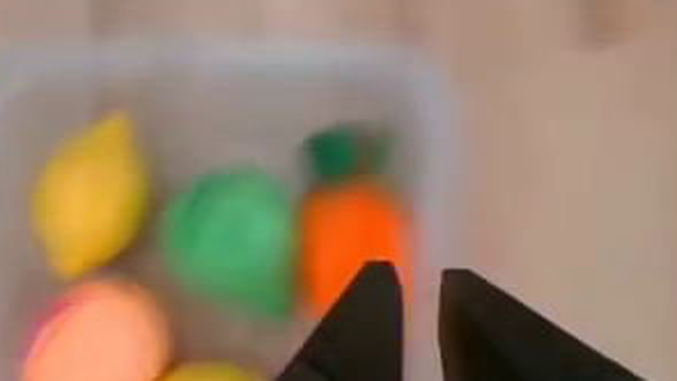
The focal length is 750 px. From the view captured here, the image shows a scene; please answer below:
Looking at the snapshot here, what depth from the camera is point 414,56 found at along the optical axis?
0.306 meters

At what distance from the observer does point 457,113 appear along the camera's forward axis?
0.304 metres

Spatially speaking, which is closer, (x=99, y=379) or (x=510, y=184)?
(x=99, y=379)

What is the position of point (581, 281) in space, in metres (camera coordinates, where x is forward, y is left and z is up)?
(0.297, -0.096, -0.036)

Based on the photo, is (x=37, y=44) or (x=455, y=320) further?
(x=37, y=44)

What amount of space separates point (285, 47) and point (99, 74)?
0.079 metres

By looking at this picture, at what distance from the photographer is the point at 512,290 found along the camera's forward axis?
0.979ft

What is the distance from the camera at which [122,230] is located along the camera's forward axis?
0.270 m

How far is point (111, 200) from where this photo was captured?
265mm

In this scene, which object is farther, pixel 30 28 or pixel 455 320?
pixel 30 28

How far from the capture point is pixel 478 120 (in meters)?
0.303

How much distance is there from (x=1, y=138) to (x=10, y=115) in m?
0.010

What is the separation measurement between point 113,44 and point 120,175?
74mm

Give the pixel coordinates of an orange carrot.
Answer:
(345, 239)

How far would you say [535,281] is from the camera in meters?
0.298

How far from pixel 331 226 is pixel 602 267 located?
4.46 inches

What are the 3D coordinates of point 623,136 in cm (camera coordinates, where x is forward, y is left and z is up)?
(30.0, -11.5, 2.2)

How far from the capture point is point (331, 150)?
0.272 meters

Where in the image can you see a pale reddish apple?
[95, 340]
